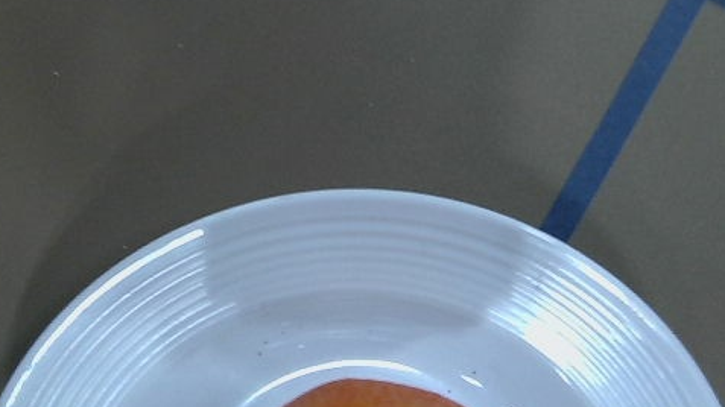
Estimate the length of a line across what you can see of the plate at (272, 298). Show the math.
Physical span ≈ 19.4 cm
Opposite edges: (17, 369), (698, 369)
Span in the image = 698 - 17 = 681 px
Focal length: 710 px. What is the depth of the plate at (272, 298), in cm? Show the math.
Depth = focal length × physical span / span in the image = 710 × 19.4 / 681 = 20.2 cm
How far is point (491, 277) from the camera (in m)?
0.200
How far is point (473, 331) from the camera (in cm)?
20.6
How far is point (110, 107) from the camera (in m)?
0.216
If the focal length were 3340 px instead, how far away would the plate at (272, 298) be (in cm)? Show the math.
Depth = focal length × physical span / span in the image = 3340 × 19.4 / 681 = 95.1 cm
